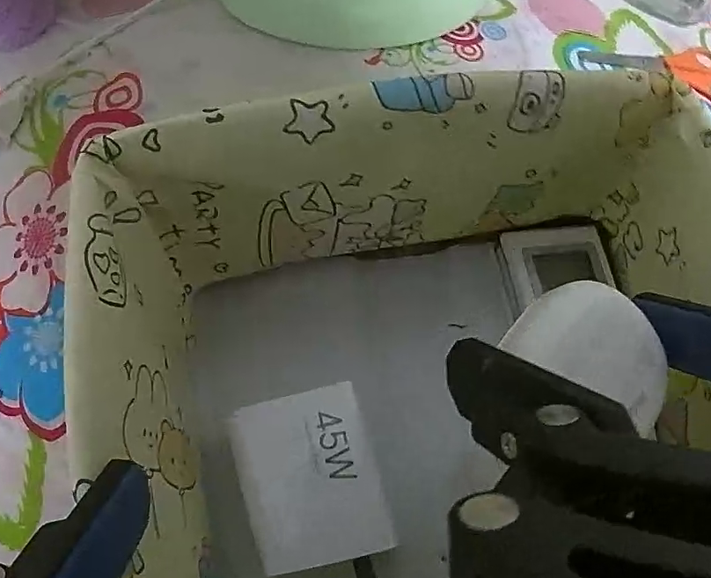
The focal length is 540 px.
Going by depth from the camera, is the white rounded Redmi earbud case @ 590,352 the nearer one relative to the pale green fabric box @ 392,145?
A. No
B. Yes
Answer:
B
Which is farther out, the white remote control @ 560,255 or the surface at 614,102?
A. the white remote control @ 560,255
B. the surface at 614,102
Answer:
A
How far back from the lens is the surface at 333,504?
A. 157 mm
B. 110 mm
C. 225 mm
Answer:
A
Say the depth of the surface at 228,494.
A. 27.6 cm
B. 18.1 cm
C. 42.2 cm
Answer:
B
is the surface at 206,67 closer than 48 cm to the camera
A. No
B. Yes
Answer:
B
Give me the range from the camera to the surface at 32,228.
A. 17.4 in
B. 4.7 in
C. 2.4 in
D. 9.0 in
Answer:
D
